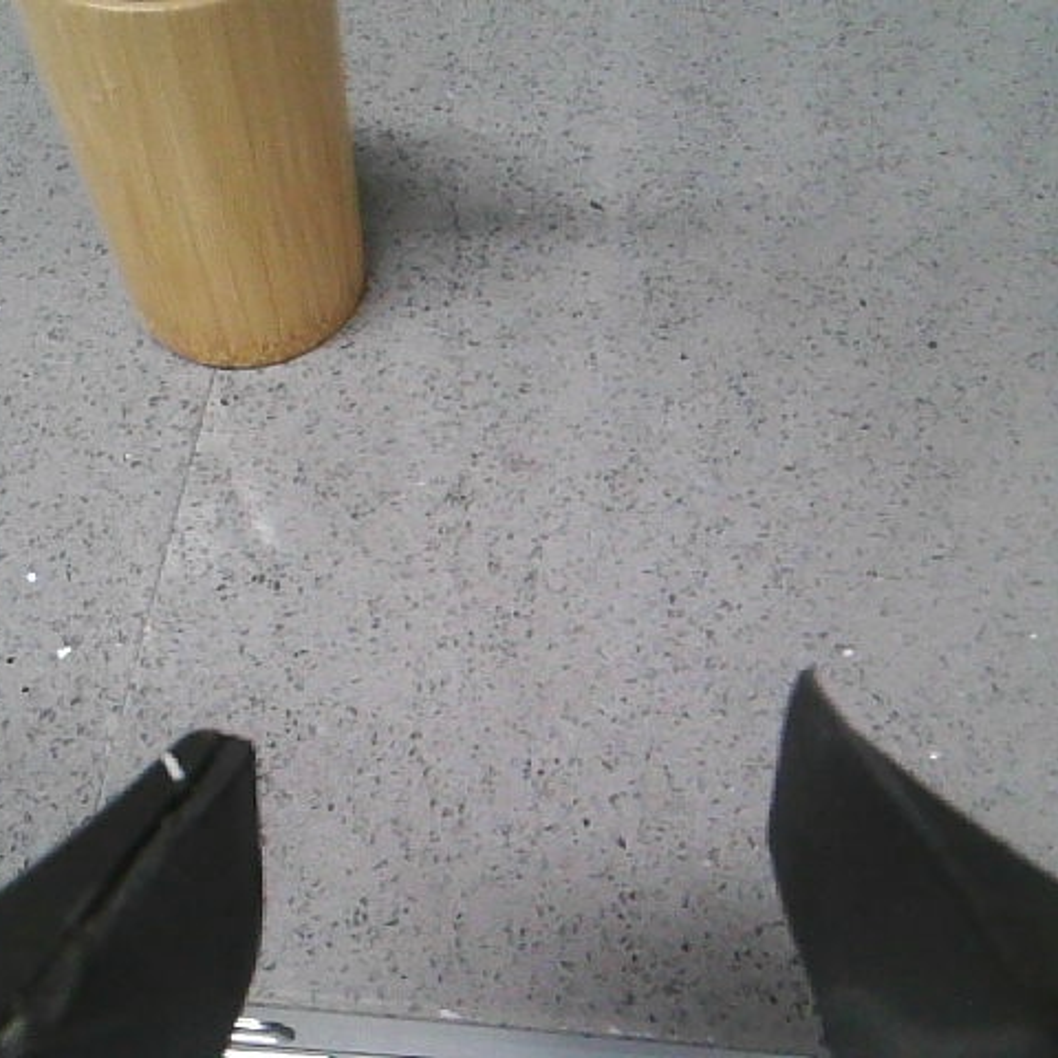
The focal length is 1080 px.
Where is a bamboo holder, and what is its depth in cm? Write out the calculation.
Position in the image: (203, 115)
Opposite edges: (89, 188), (350, 159)
Span in pixels = √((350 - 89)² + (188 - 159)²) = 263 px
True span ≈ 7.2 cm
Distance from the camera = focal length × true span / span in pixels = 1080 × 7.2 / 263 = 29.6 cm
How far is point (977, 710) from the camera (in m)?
0.30
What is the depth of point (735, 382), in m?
0.36
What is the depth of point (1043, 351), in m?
0.36
